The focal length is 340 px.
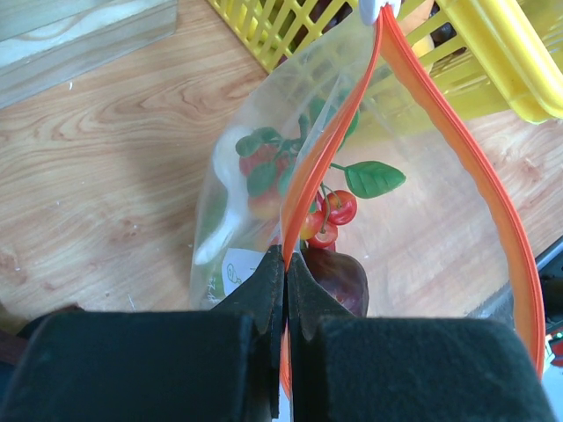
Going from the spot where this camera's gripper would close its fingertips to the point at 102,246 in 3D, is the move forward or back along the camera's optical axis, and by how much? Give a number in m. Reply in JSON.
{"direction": "forward", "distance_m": 0.146}

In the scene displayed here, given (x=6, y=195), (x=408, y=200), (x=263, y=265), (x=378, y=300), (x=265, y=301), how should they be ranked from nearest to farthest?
1. (x=265, y=301)
2. (x=263, y=265)
3. (x=6, y=195)
4. (x=378, y=300)
5. (x=408, y=200)

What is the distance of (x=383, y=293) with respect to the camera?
396 millimetres

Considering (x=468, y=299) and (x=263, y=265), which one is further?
(x=468, y=299)

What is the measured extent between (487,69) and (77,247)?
0.32 metres

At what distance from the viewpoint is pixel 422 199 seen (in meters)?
0.43

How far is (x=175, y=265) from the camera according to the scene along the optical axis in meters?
0.32

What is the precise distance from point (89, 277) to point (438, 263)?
385 millimetres

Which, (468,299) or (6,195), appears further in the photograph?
(468,299)

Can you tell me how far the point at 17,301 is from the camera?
270mm

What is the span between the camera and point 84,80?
11.92 inches

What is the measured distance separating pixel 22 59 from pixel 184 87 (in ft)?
0.42

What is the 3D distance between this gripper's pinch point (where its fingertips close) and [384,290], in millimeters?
281

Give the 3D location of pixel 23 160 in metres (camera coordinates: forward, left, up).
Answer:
(0.280, 0.218, 0.044)

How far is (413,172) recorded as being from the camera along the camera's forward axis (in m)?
0.43

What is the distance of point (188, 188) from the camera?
1.073 ft

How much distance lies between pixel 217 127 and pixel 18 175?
0.17m

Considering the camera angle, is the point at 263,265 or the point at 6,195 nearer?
the point at 263,265

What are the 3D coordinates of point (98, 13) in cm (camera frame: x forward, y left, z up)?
(26.3, 14.6, 15.6)

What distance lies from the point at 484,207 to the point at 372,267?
0.664 feet

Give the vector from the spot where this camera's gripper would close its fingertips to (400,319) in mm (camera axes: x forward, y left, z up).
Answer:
(-115, -12, 8)

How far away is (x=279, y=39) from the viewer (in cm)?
30.0

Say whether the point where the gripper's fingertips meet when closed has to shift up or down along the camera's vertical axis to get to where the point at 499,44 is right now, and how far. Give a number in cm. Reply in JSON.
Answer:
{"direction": "up", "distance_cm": 9.7}

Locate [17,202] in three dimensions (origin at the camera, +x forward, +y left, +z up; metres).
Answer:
(0.276, 0.220, 0.009)

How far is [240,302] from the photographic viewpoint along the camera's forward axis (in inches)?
3.42

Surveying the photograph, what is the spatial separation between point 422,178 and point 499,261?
0.17 metres

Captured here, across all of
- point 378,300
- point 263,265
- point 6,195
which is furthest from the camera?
point 378,300
